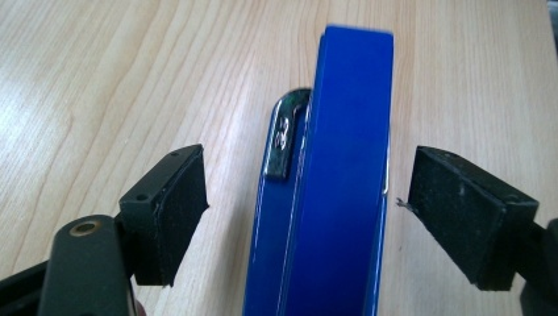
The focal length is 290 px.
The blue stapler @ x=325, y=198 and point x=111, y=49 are 158 millimeters apart.
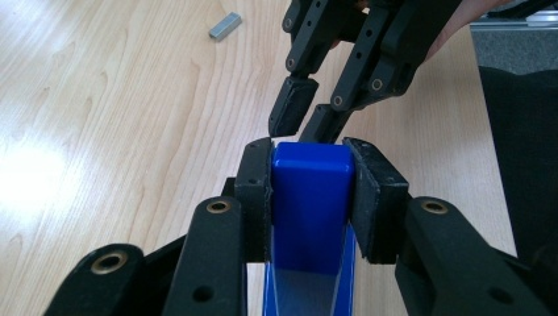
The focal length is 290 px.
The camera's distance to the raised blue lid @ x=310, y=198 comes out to 77 millimeters.
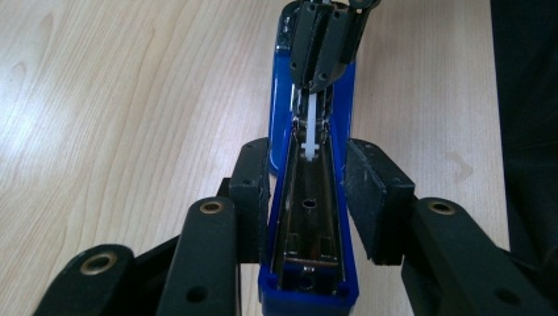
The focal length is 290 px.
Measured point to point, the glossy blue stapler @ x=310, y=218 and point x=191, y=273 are 44 millimeters apart.
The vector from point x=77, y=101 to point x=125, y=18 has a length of 80 millimeters.
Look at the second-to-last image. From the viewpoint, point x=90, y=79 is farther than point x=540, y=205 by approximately 69 millimeters.
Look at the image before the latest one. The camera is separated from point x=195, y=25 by 307 millimeters.
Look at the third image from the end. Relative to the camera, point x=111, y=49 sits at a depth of 167 millimeters.
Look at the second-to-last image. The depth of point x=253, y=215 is 73 millimeters.
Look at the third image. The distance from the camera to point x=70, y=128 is 199 millimeters.
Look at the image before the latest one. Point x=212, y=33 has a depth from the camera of 288 millimeters.
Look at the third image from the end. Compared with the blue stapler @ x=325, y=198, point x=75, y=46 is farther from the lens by 82 millimeters.
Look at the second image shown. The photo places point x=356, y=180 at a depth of 76 millimeters.
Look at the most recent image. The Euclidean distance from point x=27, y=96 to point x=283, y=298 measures 246 millimeters.
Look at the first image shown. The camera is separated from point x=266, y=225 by 118 millimeters.
